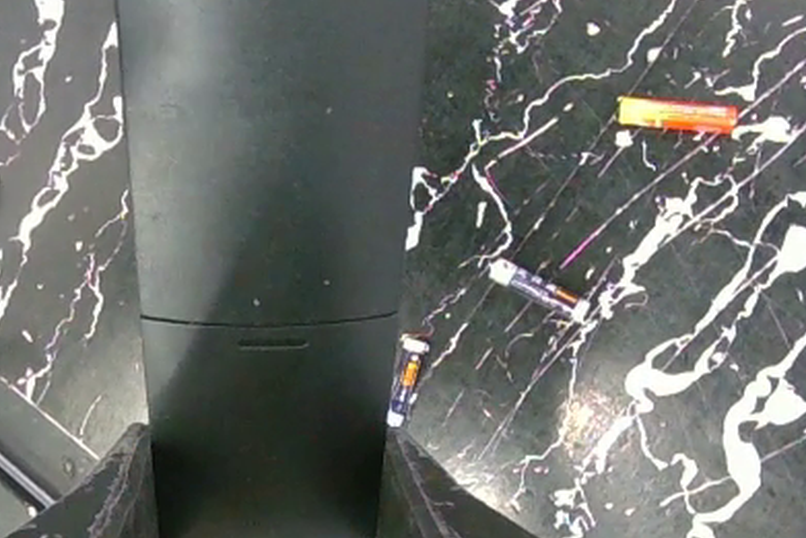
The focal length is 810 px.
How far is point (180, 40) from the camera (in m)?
0.096
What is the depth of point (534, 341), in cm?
34.3
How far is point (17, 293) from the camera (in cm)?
41.8
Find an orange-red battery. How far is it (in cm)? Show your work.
Location: (662, 114)
Opposite edges: (618, 109), (737, 121)
Size in pixels = √((737 − 618)² + (121 − 109)²) = 120 px
Actual size ≈ 4.5 cm
Depth = focal length × actual size ÷ size in pixels = 810 × 4.5 ÷ 120 = 30.4 cm
